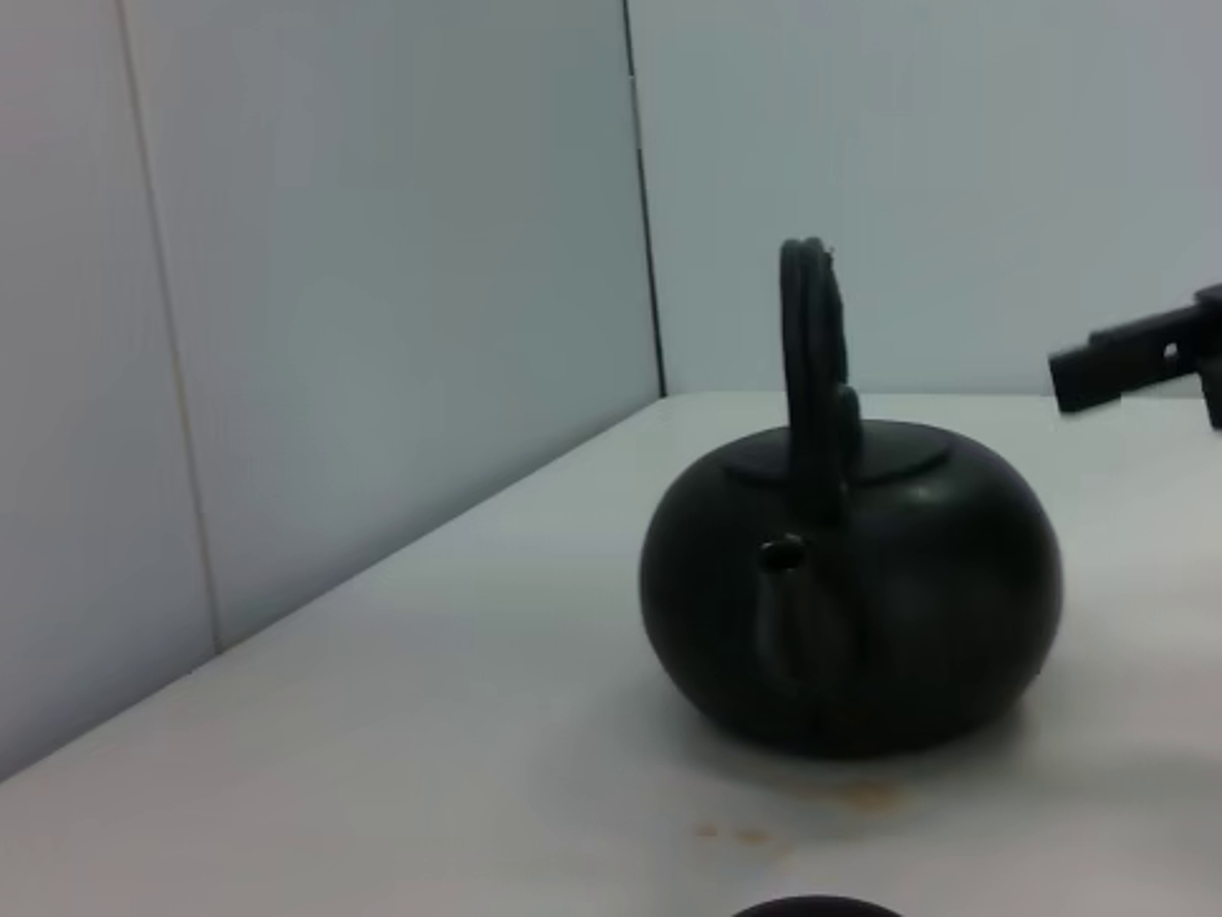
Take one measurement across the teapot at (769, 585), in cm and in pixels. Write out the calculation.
Actual size ≈ 11.7 cm
Opposite edges: (668, 673), (950, 431)
Size in the image = sqrt((950 - 668)^2 + (673 - 431)^2) = 372 px
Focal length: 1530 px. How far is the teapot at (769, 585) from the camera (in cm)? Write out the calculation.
Depth = focal length * actual size / size in the image = 1530 * 11.7 / 372 = 48.1 cm
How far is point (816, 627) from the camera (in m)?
0.430
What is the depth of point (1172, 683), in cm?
49.9
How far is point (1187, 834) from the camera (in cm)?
41.2
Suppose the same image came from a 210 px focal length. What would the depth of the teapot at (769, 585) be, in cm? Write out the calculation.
Depth = focal length * actual size / size in the image = 210 * 11.7 / 372 = 6.6 cm
